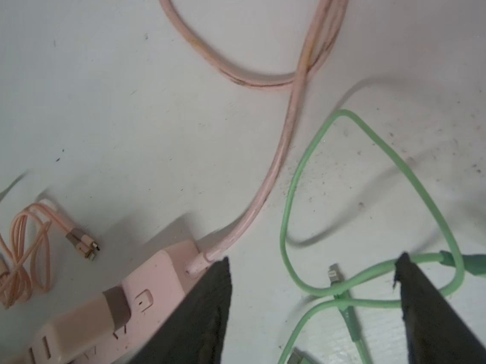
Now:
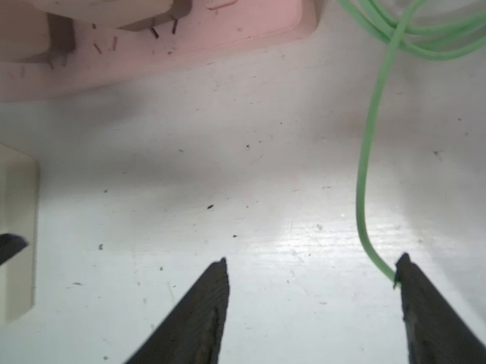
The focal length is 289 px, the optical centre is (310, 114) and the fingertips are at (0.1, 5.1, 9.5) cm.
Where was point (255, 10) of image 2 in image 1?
[163, 306]
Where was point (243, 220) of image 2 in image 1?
out of view
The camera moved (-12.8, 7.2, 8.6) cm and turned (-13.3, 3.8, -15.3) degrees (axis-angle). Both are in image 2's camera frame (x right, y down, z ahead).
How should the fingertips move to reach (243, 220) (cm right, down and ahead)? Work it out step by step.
In image 1: out of view, so can't triangulate
Depth by eye ≈ 17.4 cm
Right of the camera ≈ -4.0 cm
Down from the camera ≈ 5.9 cm
Offset = (right, down, depth) − fingertips = (-4.0, 5.9, 17.4) − (0.1, 5.1, 9.5) = (-4.1, 0.8, 7.9) cm
Between the fingers? no
